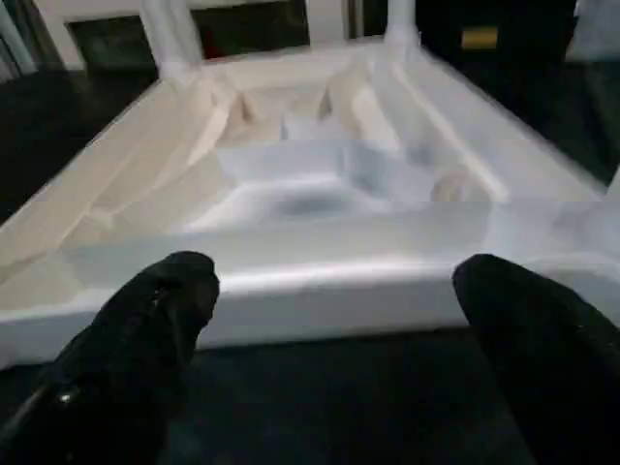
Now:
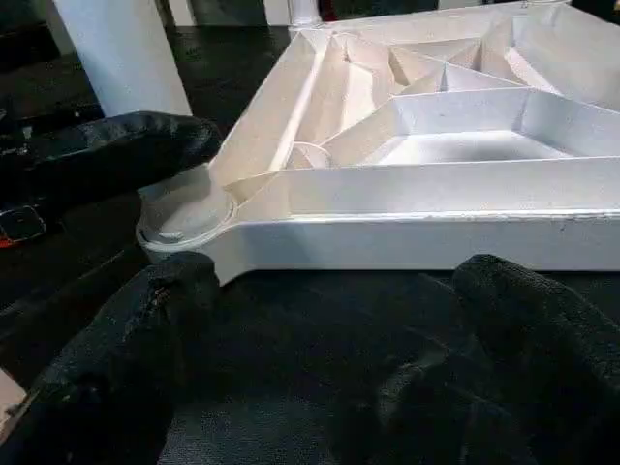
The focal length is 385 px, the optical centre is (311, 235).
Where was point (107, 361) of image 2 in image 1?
on the gripper
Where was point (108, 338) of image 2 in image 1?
on the gripper
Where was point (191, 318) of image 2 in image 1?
on the gripper
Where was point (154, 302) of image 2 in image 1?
on the gripper
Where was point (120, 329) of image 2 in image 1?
on the gripper
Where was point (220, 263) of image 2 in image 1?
out of view
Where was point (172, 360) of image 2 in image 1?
on the gripper
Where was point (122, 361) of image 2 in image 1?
on the gripper
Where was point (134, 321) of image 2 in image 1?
on the gripper
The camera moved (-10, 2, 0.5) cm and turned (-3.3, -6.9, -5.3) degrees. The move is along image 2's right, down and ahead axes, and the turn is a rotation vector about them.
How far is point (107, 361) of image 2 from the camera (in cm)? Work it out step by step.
In image 1: it moves with the camera, so can't triangulate
Estimated depth ≈ 6.0 cm
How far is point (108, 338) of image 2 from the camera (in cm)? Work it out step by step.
In image 1: it moves with the camera, so can't triangulate
Estimated depth ≈ 6.4 cm
